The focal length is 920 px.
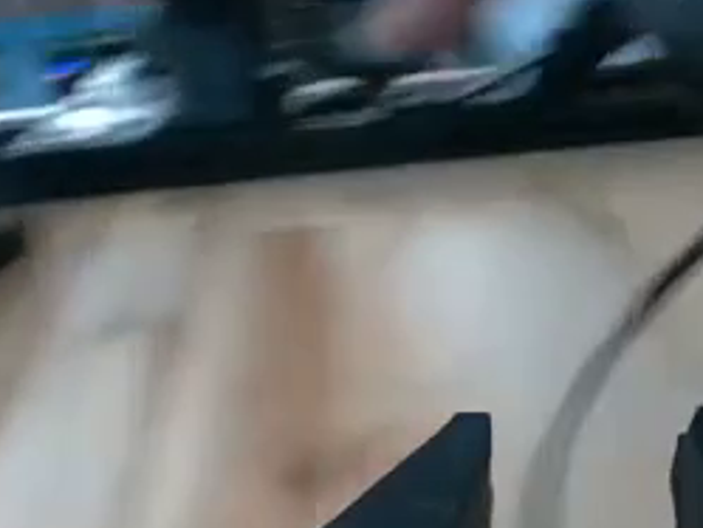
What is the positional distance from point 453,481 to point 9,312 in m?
0.265

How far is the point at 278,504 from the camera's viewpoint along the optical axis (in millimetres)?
205

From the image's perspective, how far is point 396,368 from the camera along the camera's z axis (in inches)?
9.98

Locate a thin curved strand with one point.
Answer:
[554,518]

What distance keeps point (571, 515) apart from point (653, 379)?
5.8 cm

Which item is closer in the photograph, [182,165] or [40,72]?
[182,165]

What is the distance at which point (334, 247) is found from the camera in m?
0.339

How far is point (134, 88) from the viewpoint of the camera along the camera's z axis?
484mm

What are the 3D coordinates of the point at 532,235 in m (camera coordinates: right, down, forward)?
(0.066, -0.010, 0.327)

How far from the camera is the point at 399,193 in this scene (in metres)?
0.384

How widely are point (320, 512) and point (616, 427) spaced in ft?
0.239

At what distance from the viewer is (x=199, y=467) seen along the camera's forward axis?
22.2 centimetres

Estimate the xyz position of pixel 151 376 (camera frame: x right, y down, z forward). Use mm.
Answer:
(-54, 32, 266)

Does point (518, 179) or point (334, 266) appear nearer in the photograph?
point (334, 266)

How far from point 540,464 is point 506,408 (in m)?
0.026

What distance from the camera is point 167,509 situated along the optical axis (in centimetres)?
20.9

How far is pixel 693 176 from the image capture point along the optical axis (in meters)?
0.365
